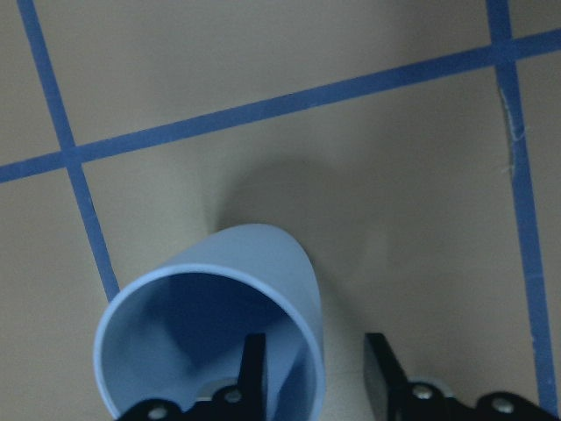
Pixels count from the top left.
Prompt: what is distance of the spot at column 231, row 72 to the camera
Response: Roughly 8.8 inches from the viewpoint.

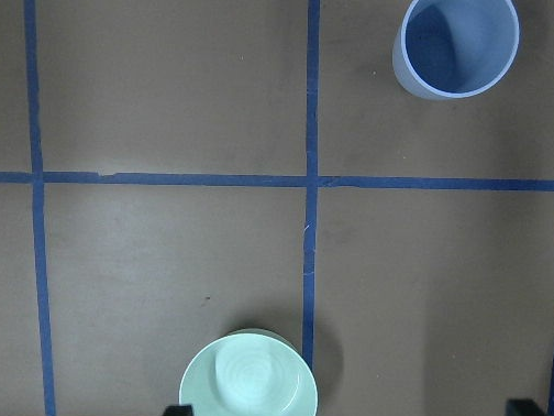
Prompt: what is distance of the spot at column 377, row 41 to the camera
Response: Roughly 17.2 inches from the viewpoint.

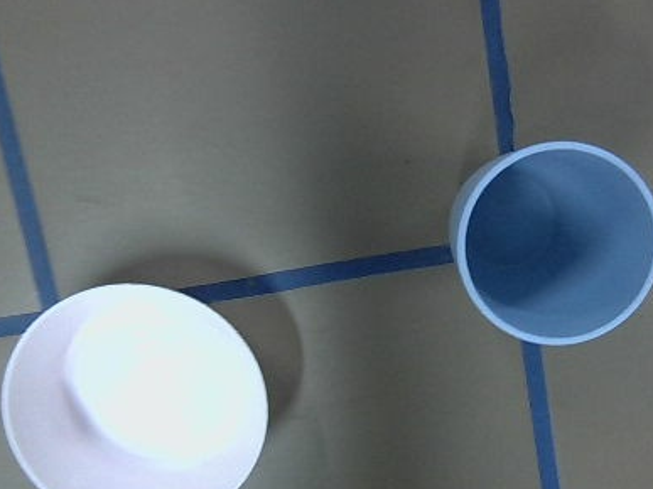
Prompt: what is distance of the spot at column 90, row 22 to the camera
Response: Roughly 15.4 inches from the viewpoint.

